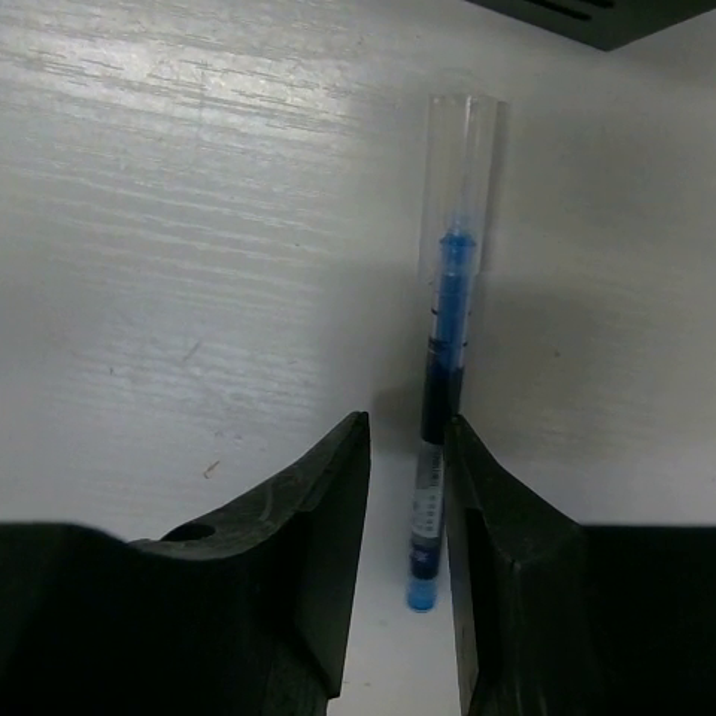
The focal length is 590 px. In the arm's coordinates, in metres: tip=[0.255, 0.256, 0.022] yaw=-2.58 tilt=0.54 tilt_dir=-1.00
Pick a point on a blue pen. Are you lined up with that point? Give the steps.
Blue pen: pixel (443, 330)
Spot straight below the gripper: (406, 412)
Offset right in the image ≈ 0.010 m
Offset up in the image ≈ 0.024 m
Image right, in the arm's axes = (cos(yaw), sin(yaw)) = (cos(-2.58), sin(-2.58)) = (-0.846, -0.533)
Image up, in the arm's axes = (-sin(yaw), cos(yaw)) = (0.533, -0.846)
Move = offset right × image right + offset up × image up = 0.010 × (-0.846, -0.533) + 0.024 × (0.533, -0.846) = (0.004, -0.026) m
Target = tip + move = (0.255, 0.256) + (0.004, -0.026) = (0.259, 0.230) m
Length of the move = √(0.004² + (-0.026)²) = 0.026 m
Lined up (within 0.02 m)? 0.026 ≥ 0.02, so no
